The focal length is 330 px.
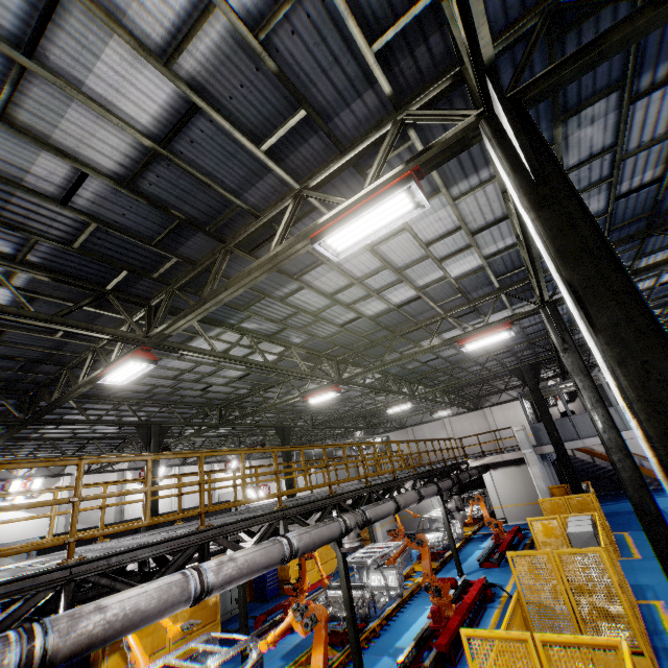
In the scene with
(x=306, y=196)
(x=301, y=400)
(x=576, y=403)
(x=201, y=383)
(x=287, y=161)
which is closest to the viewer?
(x=287, y=161)

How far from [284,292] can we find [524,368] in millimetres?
13361

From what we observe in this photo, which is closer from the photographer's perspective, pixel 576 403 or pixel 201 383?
pixel 201 383

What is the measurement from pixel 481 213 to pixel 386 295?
3.45 meters

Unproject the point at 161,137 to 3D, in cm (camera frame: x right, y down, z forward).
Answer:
(-234, -267, 453)

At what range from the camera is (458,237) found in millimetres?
7828

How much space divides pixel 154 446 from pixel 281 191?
1278 centimetres

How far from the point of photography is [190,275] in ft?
23.2

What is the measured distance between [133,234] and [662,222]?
41.2ft

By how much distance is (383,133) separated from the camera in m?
4.93

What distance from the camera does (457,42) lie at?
12.1ft

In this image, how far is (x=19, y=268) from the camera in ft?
19.8

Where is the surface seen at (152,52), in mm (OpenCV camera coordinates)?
(-1993, -3096, 3676)

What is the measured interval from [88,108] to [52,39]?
691 millimetres

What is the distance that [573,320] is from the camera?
15273 millimetres

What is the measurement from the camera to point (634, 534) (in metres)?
14.8

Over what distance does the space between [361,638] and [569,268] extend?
11.8 metres

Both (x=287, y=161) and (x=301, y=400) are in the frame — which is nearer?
(x=287, y=161)

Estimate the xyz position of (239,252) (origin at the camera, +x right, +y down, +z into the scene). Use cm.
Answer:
(-176, -153, 623)

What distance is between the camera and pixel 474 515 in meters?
23.1

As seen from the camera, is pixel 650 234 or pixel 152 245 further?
pixel 650 234

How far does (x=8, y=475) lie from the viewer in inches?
833

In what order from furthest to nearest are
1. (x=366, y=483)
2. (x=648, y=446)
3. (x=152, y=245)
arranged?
(x=366, y=483) > (x=152, y=245) > (x=648, y=446)
